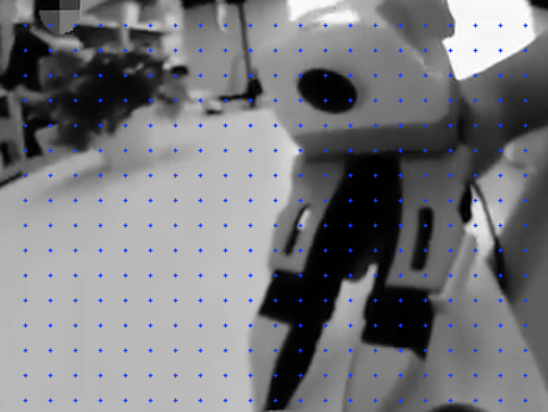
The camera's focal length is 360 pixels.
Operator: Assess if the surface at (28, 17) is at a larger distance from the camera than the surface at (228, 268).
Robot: Yes
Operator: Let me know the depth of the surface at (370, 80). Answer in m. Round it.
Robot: About 0.12 metres.
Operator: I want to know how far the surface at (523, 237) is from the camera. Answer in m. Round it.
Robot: Approximately 0.24 metres.
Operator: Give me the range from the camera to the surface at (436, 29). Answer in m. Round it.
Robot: 0.12 metres or so.
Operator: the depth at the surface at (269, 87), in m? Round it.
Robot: 0.14 metres or so.
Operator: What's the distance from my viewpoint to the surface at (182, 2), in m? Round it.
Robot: It's roughly 4.49 metres from the lens.
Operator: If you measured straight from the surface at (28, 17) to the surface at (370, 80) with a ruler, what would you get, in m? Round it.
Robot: I get 2.83 metres.
